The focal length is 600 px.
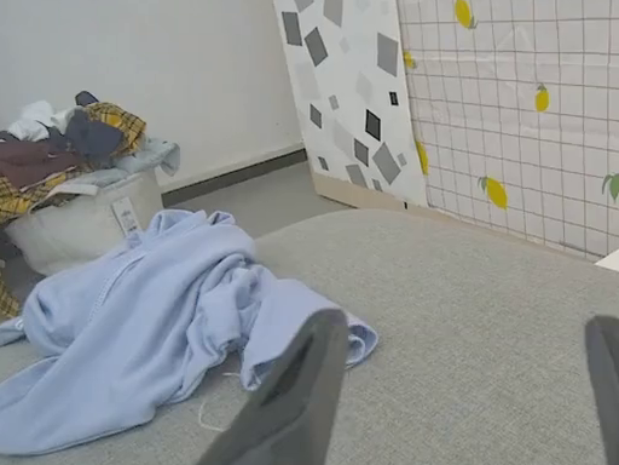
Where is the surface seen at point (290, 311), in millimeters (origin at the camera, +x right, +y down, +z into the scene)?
(-11, 53, 408)

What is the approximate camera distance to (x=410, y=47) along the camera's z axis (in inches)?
50.39

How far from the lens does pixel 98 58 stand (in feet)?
6.337

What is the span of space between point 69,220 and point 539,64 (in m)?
1.117

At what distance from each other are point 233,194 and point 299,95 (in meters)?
0.493

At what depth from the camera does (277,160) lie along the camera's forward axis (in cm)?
227.4

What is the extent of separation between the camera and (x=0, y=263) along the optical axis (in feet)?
5.431

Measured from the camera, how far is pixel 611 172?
3.095 feet

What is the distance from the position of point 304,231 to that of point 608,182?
1.940 ft

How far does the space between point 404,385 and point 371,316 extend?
93 mm

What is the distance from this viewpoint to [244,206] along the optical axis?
6.519ft

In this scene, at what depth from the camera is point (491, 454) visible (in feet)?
0.923

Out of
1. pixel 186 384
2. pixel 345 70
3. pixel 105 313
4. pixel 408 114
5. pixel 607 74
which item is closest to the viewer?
pixel 186 384

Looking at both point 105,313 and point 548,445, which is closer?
point 548,445

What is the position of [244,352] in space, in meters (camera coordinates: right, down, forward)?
(-0.039, 0.077, 0.394)

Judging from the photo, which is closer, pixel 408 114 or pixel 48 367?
pixel 48 367

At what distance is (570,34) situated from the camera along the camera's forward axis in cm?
92.6

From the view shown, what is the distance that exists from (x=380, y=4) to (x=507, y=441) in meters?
1.189

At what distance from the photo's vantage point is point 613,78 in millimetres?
882

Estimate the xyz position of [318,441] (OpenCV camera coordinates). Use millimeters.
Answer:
(1, 32, 92)

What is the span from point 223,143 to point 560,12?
4.648 feet

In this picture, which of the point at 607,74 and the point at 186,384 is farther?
the point at 607,74

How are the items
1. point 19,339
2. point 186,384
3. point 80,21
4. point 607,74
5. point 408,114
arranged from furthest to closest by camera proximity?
1. point 80,21
2. point 408,114
3. point 607,74
4. point 19,339
5. point 186,384
